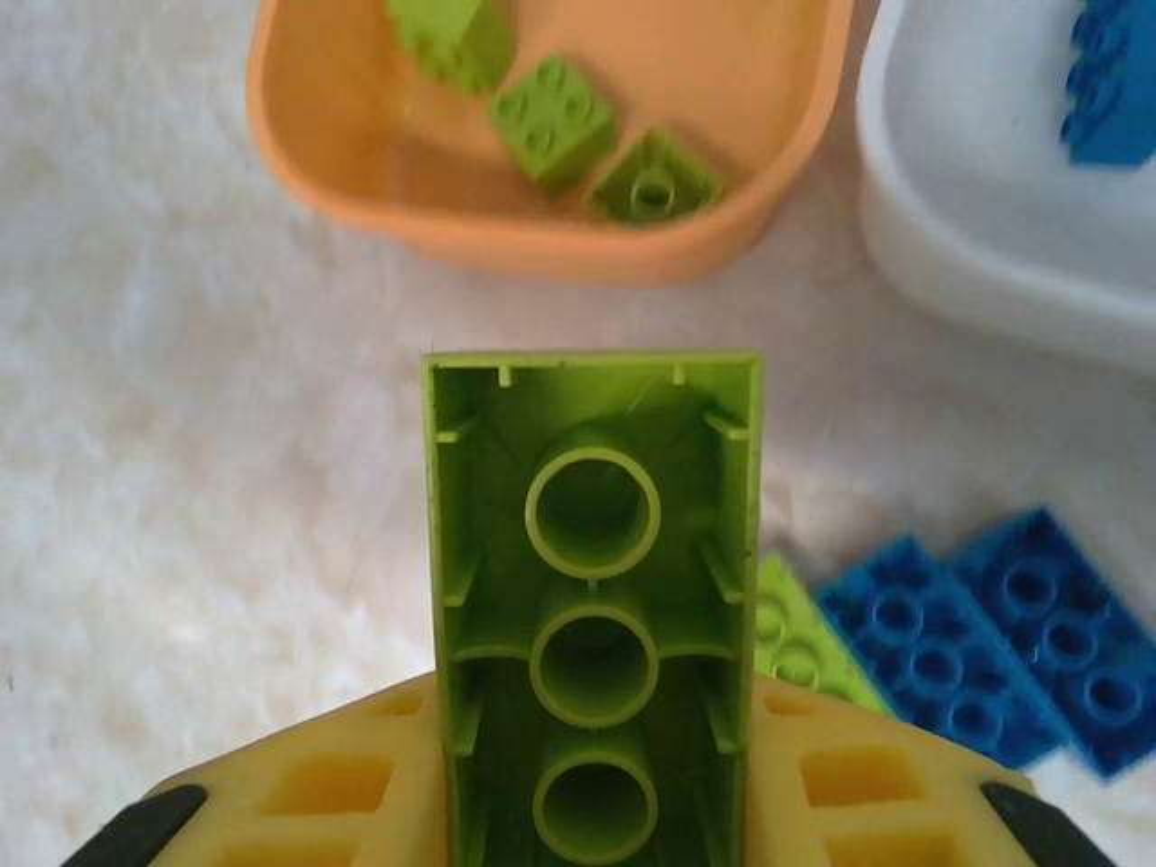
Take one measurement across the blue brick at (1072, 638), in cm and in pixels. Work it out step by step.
Physical size: about 2.9 cm
Opposite edges: (1028, 671), (1121, 603)
Size in the image = sqrt((1121 - 1028)^2 + (671 - 603)^2) = 115 px
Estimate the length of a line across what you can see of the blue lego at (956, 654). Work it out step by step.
Physical size: about 3.3 cm
Opposite edges: (891, 703), (992, 628)
Size in the image = sqrt((992 - 891)^2 + (703 - 628)^2) = 126 px
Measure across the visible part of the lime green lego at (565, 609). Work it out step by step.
Physical size: about 3.1 cm
Opposite edges: (436, 609), (752, 609)
Size in the image = 752 - 436 = 316 px
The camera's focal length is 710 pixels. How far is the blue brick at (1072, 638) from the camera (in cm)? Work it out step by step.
Depth = focal length * physical size / size in the image = 710 * 2.9 / 115 = 17.9 cm
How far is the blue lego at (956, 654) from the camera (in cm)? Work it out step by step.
Depth = focal length * physical size / size in the image = 710 * 3.3 / 126 = 18.6 cm
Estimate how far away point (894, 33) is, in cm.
16.8
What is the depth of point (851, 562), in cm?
21.5
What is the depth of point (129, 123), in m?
0.291
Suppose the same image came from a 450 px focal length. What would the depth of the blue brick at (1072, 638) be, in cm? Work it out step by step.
Depth = focal length * physical size / size in the image = 450 * 2.9 / 115 = 11.3 cm
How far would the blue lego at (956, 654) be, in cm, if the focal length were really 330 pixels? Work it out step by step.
Depth = focal length * physical size / size in the image = 330 * 3.3 / 126 = 8.6 cm
